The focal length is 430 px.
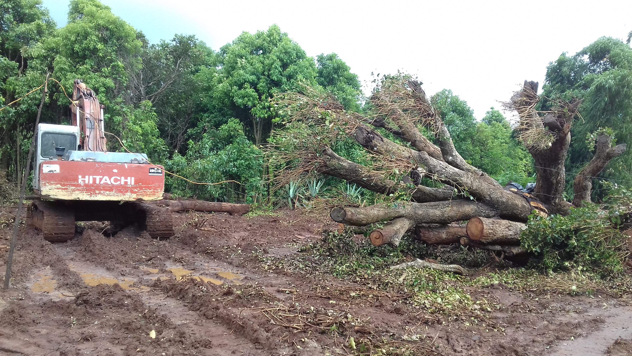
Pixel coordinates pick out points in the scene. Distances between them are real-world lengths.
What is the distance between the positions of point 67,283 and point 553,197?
7991mm

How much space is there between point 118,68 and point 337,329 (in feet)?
46.5

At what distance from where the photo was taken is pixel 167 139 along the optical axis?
19.0 meters

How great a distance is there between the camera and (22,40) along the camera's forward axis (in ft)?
51.1

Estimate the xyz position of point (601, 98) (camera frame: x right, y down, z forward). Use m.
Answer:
(8.14, -2.25, 12.29)

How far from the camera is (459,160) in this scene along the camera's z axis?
7.66 metres

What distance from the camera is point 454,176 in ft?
22.8

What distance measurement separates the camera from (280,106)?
8289 millimetres

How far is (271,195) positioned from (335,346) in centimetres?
1125

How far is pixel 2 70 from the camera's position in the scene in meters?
14.1

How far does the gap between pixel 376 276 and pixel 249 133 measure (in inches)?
493

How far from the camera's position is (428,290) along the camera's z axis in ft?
16.9

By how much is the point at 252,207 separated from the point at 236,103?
4.44 m

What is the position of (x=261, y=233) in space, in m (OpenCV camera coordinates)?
(-1.29, 1.29, 10.12)

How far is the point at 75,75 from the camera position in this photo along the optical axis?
45.5 ft

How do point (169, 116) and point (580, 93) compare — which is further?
point (169, 116)

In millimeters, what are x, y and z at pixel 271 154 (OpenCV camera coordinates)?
(-815, -424, 7832)

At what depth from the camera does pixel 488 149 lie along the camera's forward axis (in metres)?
20.3

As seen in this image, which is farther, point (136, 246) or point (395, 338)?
point (136, 246)

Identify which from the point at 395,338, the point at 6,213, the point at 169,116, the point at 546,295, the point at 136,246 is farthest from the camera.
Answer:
the point at 169,116

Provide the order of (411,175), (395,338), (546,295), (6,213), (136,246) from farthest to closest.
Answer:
(6,213), (136,246), (411,175), (546,295), (395,338)

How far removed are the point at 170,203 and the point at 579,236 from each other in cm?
992

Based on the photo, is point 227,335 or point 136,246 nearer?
point 227,335
